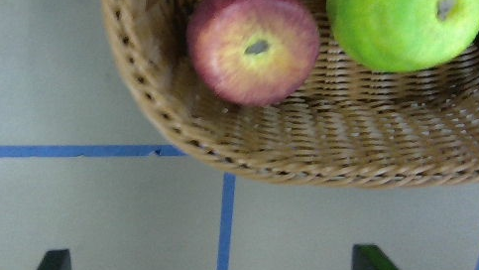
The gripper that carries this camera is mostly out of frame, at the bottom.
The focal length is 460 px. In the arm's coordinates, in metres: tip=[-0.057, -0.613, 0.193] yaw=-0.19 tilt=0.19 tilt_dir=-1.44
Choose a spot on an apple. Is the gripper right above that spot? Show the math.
Apple: pixel (253, 37)
Going straight down, the gripper lands at: (184, 138)
Gap right in the picture ≈ 0.038 m
Gap up in the picture ≈ 0.057 m
Picture right, in the arm's axes = (cos(yaw), sin(yaw)) = (cos(-0.19), sin(-0.19)) = (0.982, -0.189)
Picture up, in the arm's axes = (-sin(yaw), cos(yaw)) = (0.189, 0.982)
Move = gap right * picture right + gap up * picture up = 0.038 * (0.982, -0.189) + 0.057 * (0.189, 0.982) = (0.048, 0.049) m
Target = tip + move = (-0.057, -0.613) + (0.048, 0.049) = (-0.009, -0.564) m
Length of the move = sqrt(0.048^2 + 0.049^2) = 0.069 m
Lined up (within 0.02 m)? 0.069 >= 0.02, so no
